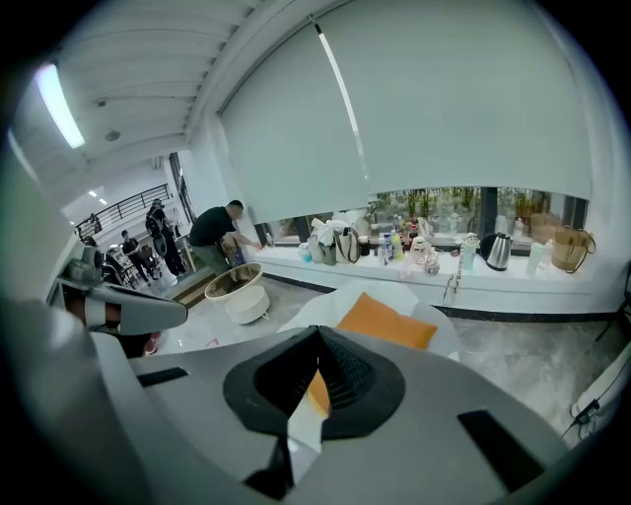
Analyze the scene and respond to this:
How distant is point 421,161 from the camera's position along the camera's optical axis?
730 mm

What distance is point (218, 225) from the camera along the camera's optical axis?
1.67 metres

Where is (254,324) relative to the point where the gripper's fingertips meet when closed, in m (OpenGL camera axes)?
(-0.622, -0.660, -1.211)

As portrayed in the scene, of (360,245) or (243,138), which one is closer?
(360,245)

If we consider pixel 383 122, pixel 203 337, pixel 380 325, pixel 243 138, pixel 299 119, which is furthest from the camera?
pixel 243 138

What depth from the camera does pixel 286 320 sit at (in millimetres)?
1302

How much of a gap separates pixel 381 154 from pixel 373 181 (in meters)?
0.20

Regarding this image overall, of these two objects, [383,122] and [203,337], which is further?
[203,337]

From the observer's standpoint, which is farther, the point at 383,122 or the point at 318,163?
the point at 318,163

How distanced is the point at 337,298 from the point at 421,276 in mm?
566

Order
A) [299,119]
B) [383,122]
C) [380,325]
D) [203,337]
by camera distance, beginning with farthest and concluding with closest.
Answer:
[203,337]
[299,119]
[383,122]
[380,325]

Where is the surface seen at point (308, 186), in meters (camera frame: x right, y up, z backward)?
(-0.097, 0.598, -1.291)

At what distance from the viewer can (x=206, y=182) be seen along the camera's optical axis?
6.710 feet

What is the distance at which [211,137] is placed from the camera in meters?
1.49

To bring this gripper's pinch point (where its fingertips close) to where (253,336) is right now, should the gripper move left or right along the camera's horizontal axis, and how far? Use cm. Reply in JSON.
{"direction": "left", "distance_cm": 57.9}

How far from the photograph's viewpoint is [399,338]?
49.3cm

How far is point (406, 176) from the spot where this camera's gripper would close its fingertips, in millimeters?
1071

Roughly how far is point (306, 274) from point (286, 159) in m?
1.18

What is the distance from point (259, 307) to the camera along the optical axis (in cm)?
133.7

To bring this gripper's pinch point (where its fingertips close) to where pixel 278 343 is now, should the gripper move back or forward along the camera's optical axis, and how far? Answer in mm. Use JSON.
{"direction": "back", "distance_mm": 25}

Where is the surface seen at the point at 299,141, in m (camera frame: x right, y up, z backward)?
(-0.171, 0.969, -1.121)

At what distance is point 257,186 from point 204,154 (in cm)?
124.3

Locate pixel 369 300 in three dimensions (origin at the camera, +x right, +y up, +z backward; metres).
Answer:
(0.259, -0.246, -0.725)

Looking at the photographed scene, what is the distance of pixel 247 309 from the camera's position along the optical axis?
125.9 centimetres

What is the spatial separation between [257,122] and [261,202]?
3.062 feet

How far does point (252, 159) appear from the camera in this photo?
1.52 meters

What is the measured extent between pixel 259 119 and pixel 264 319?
82.02 inches
